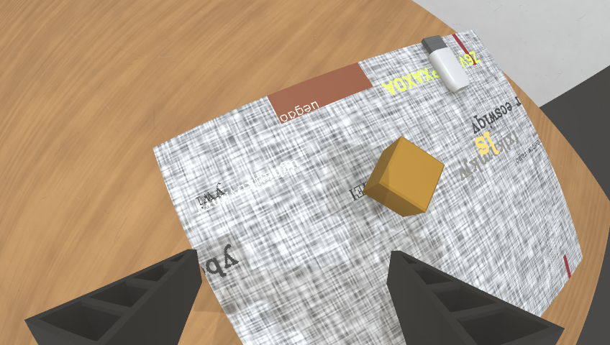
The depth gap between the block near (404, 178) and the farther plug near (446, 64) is 4.8 centimeters.
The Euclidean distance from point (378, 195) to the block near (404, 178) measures 2.1 centimeters.
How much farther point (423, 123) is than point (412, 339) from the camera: 11.1 centimeters.
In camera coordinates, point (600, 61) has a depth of 32.2 centimeters.
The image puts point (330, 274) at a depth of 16.5 centimeters.
